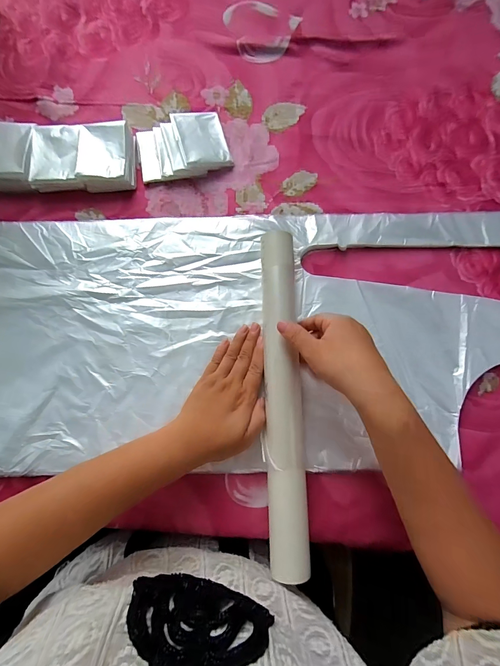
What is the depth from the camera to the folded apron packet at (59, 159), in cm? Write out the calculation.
Opposite edges: (56, 125), (56, 191)
True size parallel to the image plane ≈ 9.1 cm
Size in the image = 191 - 125 = 66 px
Focal length ≈ 320 px
Depth = focal length * true size / size in the image = 320 * 9.1 / 66 = 44.1 cm
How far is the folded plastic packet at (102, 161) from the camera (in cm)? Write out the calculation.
Opposite edges: (106, 122), (106, 192)
True size parallel to the image plane ≈ 9.6 cm
Size in the image = 192 - 122 = 70 px
Depth = focal length * true size / size in the image = 320 * 9.6 / 70 = 43.9 cm
